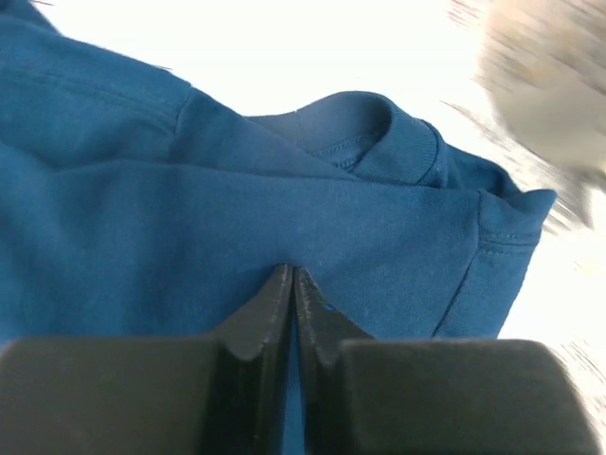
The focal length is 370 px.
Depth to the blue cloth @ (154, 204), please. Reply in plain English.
The z-distance from the camera to the blue cloth @ (154, 204) is 13.1 cm.
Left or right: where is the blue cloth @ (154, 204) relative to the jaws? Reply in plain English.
The lateral correction needed for the blue cloth @ (154, 204) is to the left.
